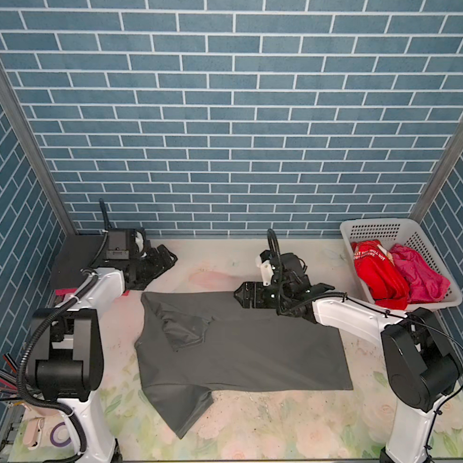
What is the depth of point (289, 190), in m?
1.12
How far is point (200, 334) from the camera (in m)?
0.97
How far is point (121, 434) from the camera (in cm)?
82.1
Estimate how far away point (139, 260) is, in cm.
85.0
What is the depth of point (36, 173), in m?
1.03
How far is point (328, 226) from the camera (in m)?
1.24
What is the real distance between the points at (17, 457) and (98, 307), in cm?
48.6
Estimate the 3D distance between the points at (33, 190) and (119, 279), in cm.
54.7
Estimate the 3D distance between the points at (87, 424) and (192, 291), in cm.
57.8
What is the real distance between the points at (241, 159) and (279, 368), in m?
0.61
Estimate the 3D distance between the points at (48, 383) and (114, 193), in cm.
73.6
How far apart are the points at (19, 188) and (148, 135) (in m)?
0.38
